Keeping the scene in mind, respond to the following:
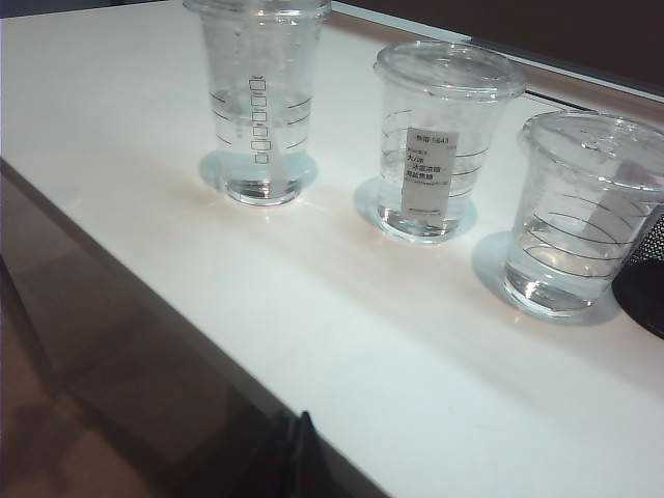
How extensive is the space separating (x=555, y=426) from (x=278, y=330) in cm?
15.4

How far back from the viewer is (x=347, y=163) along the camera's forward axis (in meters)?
0.442

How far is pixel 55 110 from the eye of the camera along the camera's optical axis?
0.478 metres

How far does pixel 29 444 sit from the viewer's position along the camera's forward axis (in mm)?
942

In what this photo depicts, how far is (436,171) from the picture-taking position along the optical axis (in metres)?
0.310

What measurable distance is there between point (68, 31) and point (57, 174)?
0.434 meters

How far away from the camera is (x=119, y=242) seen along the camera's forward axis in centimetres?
32.3

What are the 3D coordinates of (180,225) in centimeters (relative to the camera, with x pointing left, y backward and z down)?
(11.5, -34.5, -1.6)

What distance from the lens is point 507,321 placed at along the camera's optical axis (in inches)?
11.63

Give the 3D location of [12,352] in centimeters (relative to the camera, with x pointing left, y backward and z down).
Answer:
(76.3, -111.0, 24.6)

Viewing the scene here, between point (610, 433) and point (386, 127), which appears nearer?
point (610, 433)

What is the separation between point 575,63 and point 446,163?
555 mm

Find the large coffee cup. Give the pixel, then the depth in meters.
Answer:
(260, 104), 0.322 meters

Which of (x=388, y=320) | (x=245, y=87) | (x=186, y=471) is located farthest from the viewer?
(x=186, y=471)

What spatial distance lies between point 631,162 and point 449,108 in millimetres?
99

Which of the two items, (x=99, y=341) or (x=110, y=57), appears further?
(x=99, y=341)

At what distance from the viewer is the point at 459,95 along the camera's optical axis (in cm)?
27.1

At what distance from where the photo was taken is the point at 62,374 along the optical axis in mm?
1078
